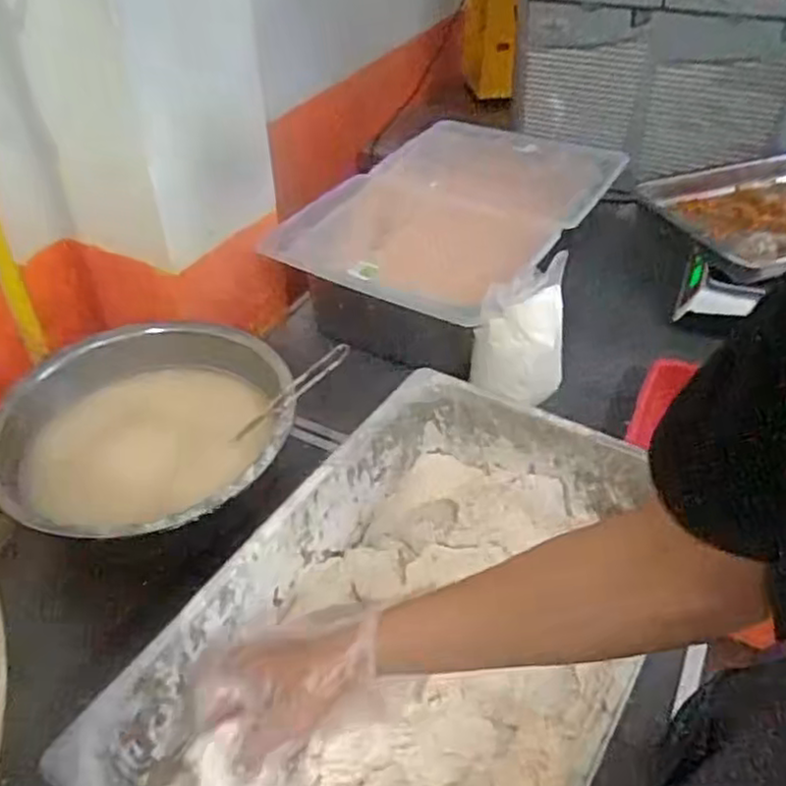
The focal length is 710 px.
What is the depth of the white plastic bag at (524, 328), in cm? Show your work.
Edges: (533, 269), (527, 405)
Real size ≈ 17.1 cm
Size in the image = √((533 - 527)² + (405 - 269)²) = 136 px
Distance from the camera = focal length · real size / size in the image = 710 · 17.1 / 136 = 89.3 cm
